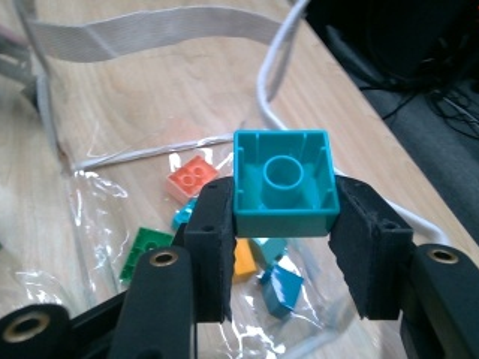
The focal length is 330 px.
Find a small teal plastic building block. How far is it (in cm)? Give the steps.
Location: (285, 189)
Opposite edges: (286, 132), (286, 235)
Size in pixels = 235 − 132 = 103 px
True size ≈ 3.1 cm
Depth = focal length × true size ÷ size in pixels = 330 × 3.1 ÷ 103 = 9.9 cm
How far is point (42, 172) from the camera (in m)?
0.316
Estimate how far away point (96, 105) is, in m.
0.378
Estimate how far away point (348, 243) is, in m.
0.084
